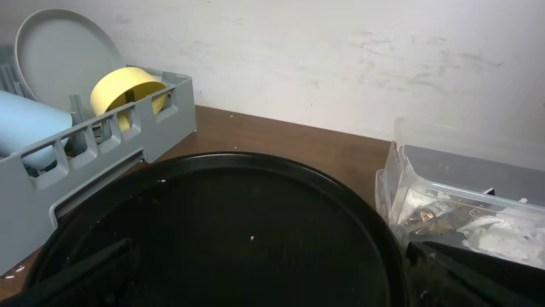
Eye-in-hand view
range to the point at x=389, y=124 ... 58.6cm
range to the point at x=69, y=81 ... 45.1cm
range to the point at x=259, y=235 ... 32.4cm
range to the point at x=136, y=184 ... 37.5cm
range to the point at x=293, y=200 ... 38.4cm
range to the point at x=359, y=100 ... 57.9cm
